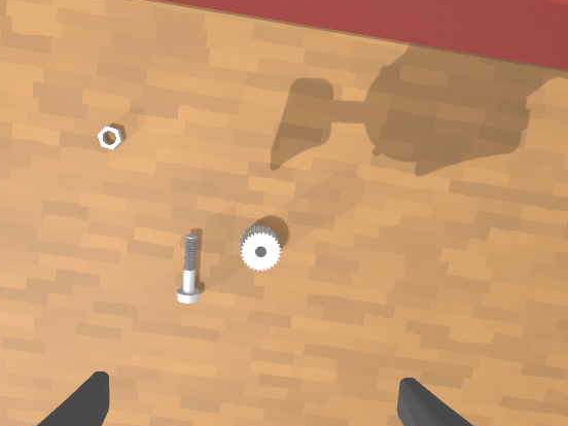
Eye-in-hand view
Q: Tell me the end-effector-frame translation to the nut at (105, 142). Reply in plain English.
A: 8.6 cm left, 6.8 cm up and 16.3 cm forward in the hand's frame.
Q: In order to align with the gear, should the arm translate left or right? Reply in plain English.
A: For the gear, it's right.
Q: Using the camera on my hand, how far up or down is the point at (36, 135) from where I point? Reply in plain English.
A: Target offset 7.3 cm up.
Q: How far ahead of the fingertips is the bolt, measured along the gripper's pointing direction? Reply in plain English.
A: Still 15.5 cm.
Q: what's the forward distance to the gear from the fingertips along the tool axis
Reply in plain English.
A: I'd say 15.0 cm.
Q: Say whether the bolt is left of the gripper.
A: yes
